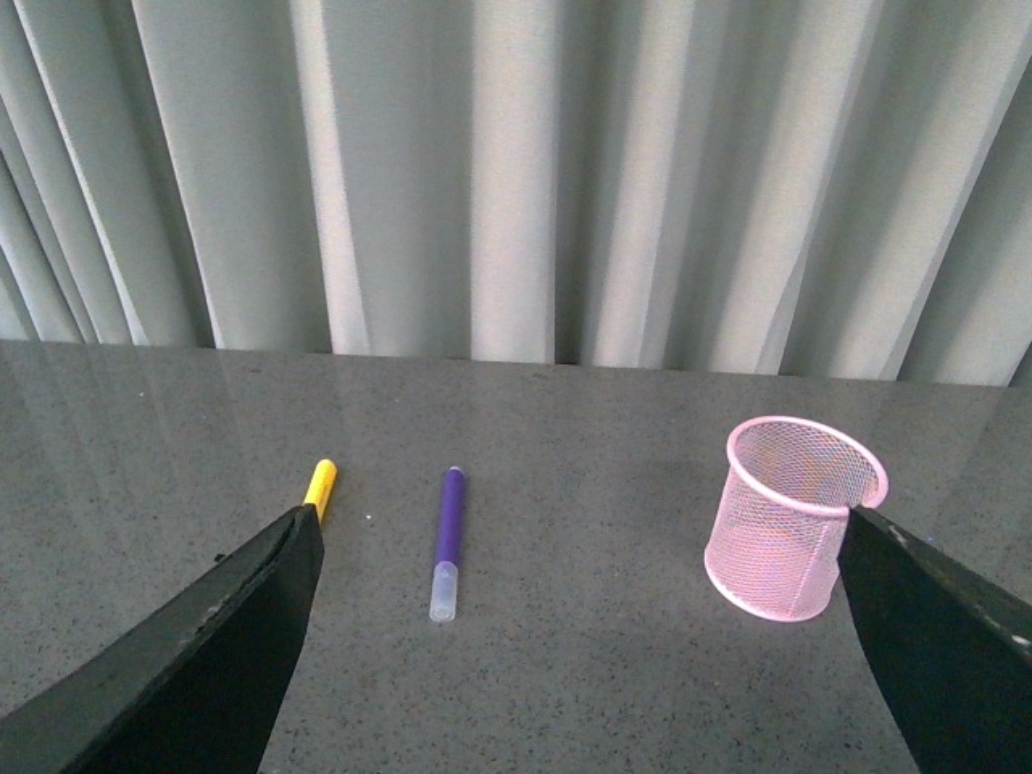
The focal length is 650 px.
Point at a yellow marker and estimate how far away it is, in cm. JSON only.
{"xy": [324, 476], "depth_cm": 48.2}
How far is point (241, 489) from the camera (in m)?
0.485
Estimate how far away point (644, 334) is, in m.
0.652
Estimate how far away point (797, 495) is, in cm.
42.5
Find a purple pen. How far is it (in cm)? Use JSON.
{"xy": [449, 532], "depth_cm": 43.7}
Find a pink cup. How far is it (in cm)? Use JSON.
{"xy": [797, 474], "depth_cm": 41.9}
